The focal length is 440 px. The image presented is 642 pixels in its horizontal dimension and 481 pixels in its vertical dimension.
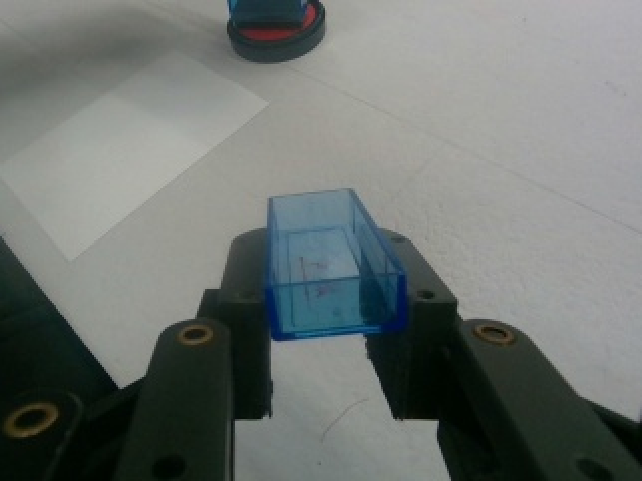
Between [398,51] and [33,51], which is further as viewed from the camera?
[33,51]

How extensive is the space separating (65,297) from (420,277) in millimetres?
190

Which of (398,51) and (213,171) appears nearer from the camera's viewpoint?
(213,171)

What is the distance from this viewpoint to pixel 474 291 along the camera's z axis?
0.193 metres

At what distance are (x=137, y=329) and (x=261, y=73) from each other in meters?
0.183

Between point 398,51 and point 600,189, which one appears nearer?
point 600,189

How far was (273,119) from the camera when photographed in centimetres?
26.0

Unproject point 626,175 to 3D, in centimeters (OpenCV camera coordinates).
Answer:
(14.4, -3.1, 22.0)

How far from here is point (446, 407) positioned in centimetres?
7.8

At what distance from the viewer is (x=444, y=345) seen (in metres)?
0.078

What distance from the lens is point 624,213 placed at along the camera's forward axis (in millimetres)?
209

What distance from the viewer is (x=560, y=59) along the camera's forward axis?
0.882ft

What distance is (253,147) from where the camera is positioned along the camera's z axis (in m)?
0.249

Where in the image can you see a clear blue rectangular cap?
(332, 263)

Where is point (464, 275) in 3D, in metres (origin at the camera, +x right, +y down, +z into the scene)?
(0.062, 0.015, 0.198)

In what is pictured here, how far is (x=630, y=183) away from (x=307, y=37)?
19.8 centimetres

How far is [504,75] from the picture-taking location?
26.5cm

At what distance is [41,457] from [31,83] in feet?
1.130
